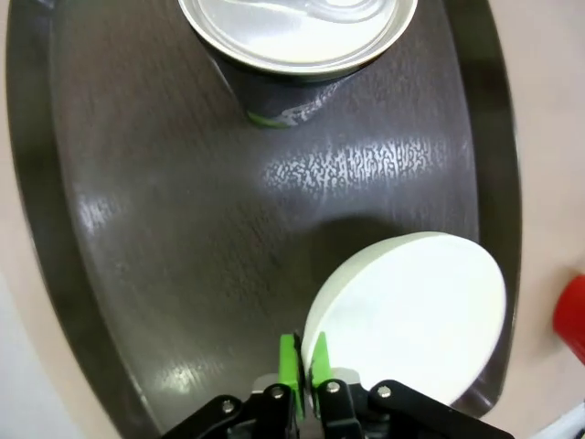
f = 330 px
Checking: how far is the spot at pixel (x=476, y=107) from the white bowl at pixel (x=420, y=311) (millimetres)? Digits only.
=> 129
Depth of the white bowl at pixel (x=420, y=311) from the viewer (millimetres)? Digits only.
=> 133
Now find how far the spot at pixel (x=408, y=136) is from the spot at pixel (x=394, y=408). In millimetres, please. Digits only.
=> 144
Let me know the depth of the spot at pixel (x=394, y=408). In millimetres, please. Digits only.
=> 82
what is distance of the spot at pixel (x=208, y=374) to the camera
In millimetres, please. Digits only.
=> 196
